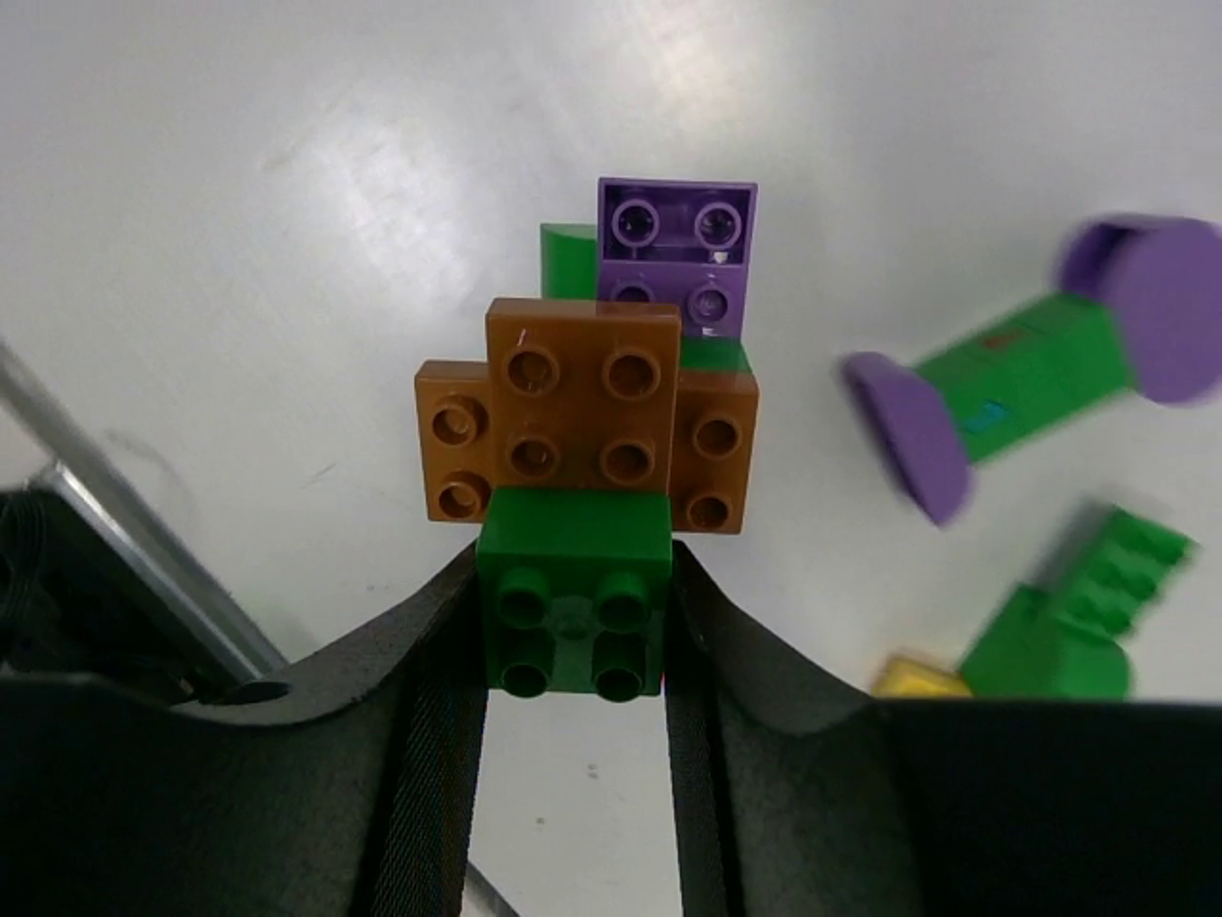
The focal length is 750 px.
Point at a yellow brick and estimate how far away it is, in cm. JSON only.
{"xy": [905, 677], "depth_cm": 32.2}
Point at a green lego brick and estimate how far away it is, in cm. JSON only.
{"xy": [569, 562], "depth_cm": 11.9}
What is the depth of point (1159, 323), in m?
0.235
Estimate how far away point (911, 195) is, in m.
0.252
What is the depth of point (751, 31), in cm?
23.4
